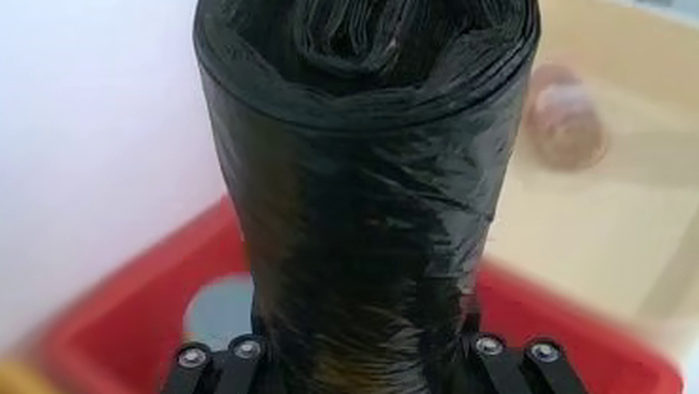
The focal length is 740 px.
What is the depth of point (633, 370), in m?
0.348
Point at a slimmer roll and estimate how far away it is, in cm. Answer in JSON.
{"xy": [368, 31], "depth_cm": 10.7}
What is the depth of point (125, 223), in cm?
34.8
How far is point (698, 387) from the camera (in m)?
0.428
